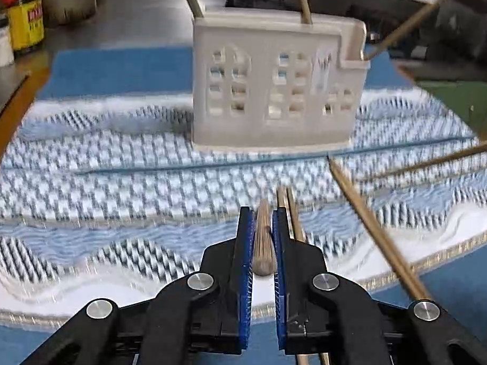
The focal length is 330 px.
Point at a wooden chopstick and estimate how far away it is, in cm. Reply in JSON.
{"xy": [415, 288], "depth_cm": 23.7}
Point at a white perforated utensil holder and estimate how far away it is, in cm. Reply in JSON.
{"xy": [276, 82], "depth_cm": 32.7}
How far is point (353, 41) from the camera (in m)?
0.38
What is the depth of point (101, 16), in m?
0.85
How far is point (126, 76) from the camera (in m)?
0.49
